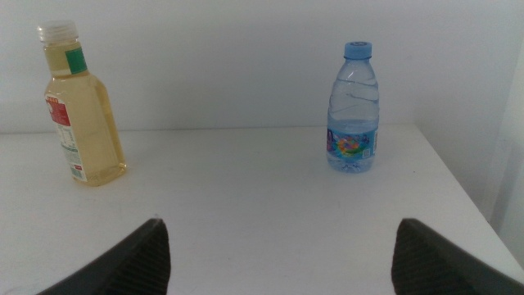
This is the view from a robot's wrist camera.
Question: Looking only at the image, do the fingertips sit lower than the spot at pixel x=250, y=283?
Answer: No.

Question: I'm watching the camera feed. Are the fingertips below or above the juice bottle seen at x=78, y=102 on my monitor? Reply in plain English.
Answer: In the frame, the fingertips are below the juice bottle seen at x=78, y=102.

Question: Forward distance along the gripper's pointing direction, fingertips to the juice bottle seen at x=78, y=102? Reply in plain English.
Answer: Counting only the direction the gripper points, the juice bottle seen at x=78, y=102 is ahead of the jaw tips by 0.334 metres.

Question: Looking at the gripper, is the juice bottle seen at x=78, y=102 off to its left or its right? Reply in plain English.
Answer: In the photo, the juice bottle seen at x=78, y=102 is found to the left of the gripper.

